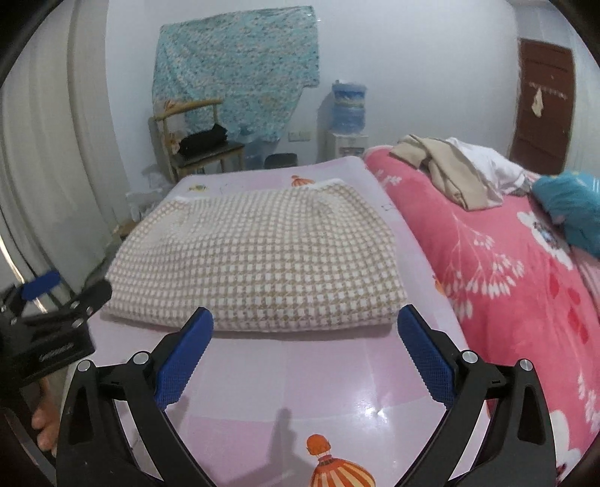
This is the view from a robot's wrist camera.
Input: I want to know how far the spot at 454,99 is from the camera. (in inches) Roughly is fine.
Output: Around 57 in
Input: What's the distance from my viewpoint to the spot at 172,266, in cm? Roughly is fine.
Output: Around 28 cm
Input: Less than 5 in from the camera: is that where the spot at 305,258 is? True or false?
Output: False
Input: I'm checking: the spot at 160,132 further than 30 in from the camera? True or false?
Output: True
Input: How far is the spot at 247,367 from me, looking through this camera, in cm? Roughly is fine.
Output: Around 22 cm
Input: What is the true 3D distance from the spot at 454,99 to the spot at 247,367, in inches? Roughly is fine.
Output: Around 93 in
